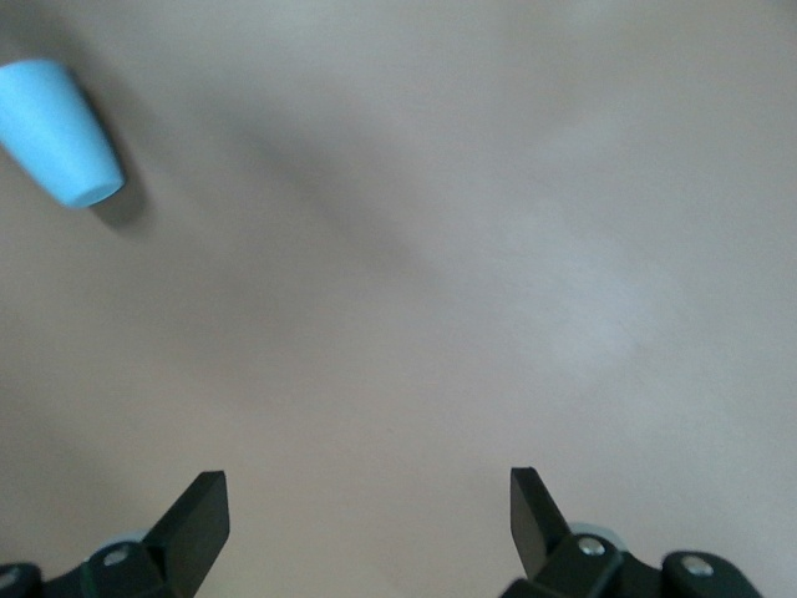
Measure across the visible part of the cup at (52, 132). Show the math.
Real size ≈ 7.6 cm
Opposite edges: (13, 157), (91, 109)
Apparent size = sqrt((91 - 13)^2 + (157 - 109)^2) = 92 px
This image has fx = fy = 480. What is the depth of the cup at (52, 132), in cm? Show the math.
Depth = focal length * real size / apparent size = 480 * 7.6 / 92 = 39.7 cm
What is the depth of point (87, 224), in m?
0.470
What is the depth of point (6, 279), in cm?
49.1
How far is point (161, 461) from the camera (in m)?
0.514
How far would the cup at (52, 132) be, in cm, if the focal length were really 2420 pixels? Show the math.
Depth = focal length * real size / apparent size = 2420 * 7.6 / 92 = 199.9 cm
